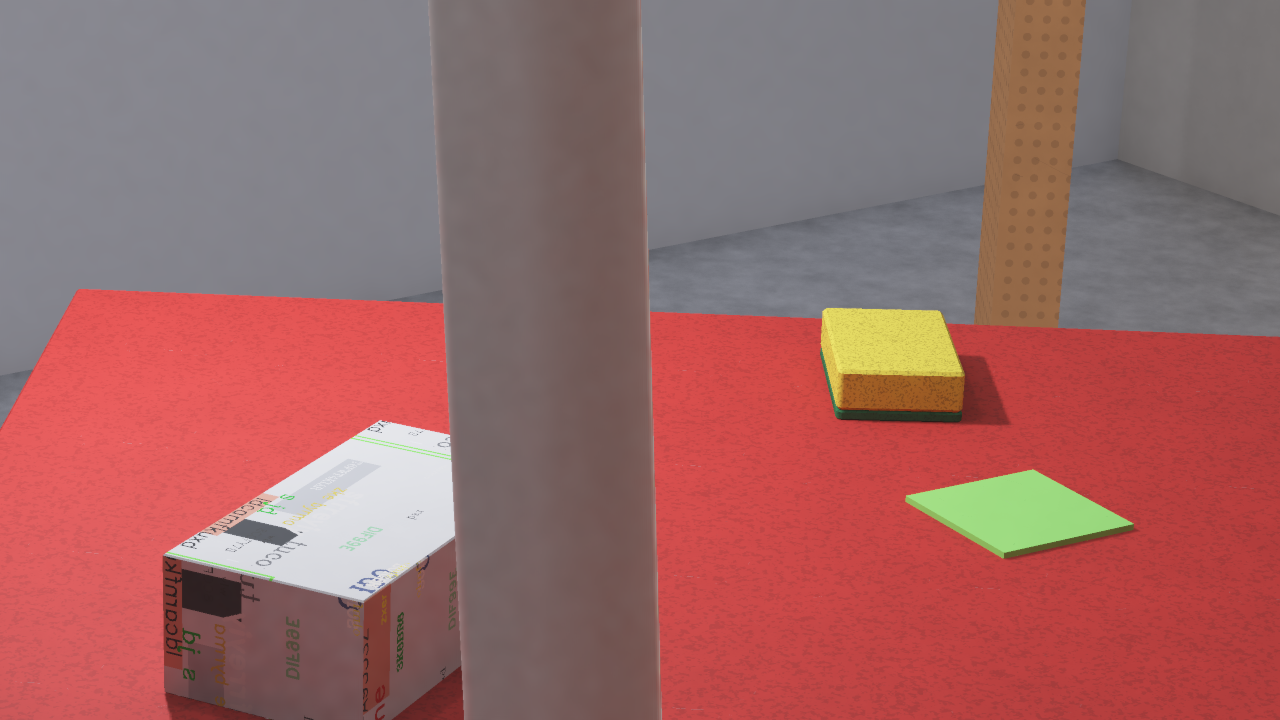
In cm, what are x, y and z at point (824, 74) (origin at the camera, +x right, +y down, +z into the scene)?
(28.7, -44.4, 507.5)

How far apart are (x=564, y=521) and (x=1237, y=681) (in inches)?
27.63

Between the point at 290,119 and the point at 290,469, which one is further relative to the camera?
the point at 290,119

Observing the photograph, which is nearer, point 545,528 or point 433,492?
point 545,528

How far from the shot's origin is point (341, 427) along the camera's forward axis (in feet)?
6.098

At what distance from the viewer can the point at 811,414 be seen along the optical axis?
1.907 meters

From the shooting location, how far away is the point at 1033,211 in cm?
387.4

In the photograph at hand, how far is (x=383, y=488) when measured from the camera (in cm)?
158.7

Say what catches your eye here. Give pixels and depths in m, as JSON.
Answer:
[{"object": "sponge", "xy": [891, 365], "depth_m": 1.900}, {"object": "box", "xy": [323, 587], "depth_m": 1.473}]

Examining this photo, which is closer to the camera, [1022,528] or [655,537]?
[655,537]

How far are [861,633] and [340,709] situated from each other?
0.925ft

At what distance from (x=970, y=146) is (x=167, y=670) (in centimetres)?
390.0

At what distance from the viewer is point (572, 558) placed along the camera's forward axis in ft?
3.175

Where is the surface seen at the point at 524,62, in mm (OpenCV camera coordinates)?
(-33, -84, 919)

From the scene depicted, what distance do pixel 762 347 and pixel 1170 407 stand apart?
254 mm

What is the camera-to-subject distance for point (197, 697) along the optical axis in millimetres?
1518

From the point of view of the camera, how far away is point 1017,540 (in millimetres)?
1730

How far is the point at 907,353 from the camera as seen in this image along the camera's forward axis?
6.302ft
